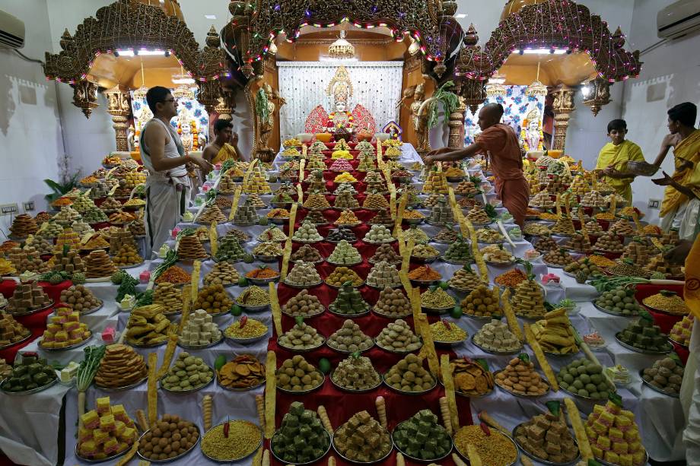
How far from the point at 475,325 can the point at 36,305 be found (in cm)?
362

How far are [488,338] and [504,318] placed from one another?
0.36 meters

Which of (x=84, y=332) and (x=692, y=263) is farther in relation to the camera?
(x=84, y=332)

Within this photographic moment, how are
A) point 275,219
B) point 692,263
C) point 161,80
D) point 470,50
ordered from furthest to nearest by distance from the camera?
1. point 161,80
2. point 470,50
3. point 275,219
4. point 692,263

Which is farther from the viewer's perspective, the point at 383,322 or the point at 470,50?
the point at 470,50

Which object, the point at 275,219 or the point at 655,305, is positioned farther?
the point at 275,219

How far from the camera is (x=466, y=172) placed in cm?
562

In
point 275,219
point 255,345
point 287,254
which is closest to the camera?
point 255,345

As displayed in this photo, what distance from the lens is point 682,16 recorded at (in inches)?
264

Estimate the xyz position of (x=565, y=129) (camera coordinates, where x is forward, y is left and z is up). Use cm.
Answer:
(947, -514, 247)

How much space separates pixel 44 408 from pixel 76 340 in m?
0.57

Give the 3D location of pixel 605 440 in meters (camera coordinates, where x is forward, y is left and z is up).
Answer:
(2.18, -1.40, -1.14)

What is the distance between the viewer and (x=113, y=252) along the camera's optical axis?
4.40 metres

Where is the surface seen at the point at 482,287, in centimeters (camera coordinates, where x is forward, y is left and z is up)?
(328, -110, -45)

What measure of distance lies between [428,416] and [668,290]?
2.72 m

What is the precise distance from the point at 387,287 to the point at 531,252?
1609mm

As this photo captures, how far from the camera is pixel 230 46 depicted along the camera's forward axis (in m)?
7.49

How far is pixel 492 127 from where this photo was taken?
430 centimetres

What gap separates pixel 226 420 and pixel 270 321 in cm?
80

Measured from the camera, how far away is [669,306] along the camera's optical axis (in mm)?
3221

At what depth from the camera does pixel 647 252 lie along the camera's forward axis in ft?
13.9

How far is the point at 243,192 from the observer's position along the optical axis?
16.9 ft

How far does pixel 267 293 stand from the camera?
10.8 feet
